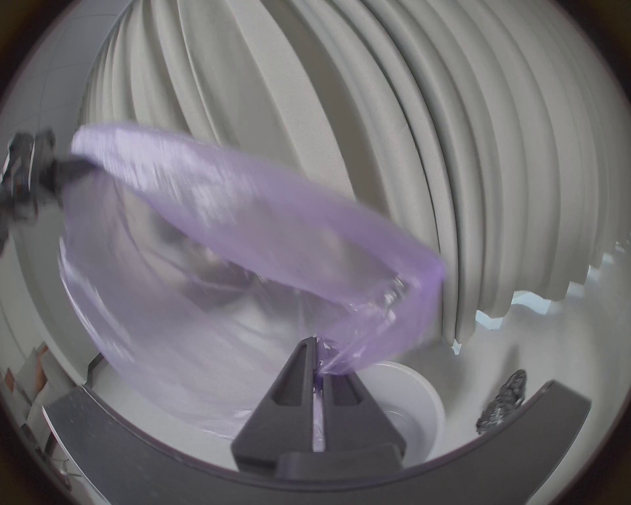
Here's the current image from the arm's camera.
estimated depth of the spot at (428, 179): 25.4 cm
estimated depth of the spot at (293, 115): 29.4 cm
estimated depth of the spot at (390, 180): 29.9 cm
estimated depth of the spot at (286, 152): 35.4 cm
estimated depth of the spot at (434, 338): 41.1 cm
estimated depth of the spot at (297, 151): 35.4 cm
